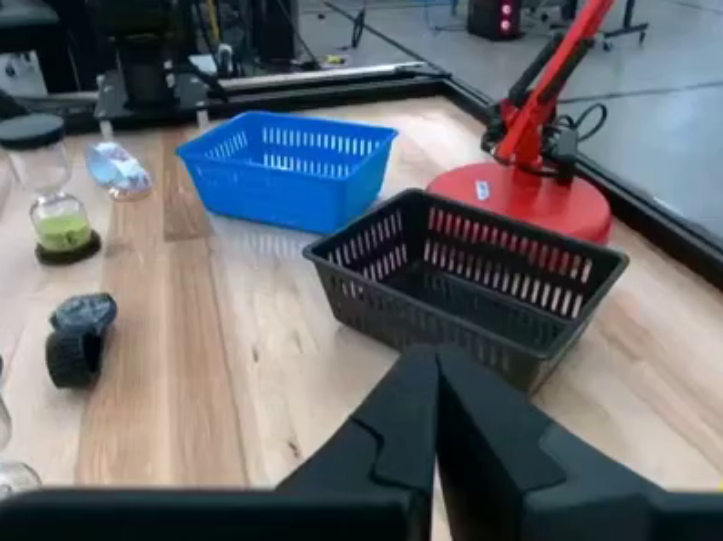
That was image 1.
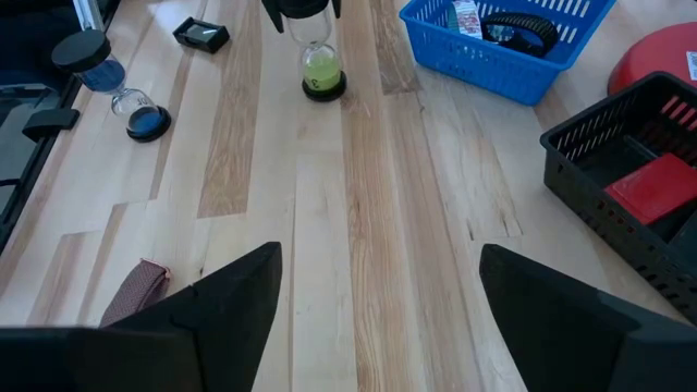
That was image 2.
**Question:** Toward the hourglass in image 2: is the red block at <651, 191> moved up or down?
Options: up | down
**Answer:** up

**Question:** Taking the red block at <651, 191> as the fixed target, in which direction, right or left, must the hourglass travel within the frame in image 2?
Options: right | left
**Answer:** right

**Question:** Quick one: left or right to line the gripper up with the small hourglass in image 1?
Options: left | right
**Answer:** left

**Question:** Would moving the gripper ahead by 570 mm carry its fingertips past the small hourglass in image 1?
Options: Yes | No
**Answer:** Yes

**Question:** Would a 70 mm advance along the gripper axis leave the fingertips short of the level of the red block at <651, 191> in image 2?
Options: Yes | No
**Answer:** Yes

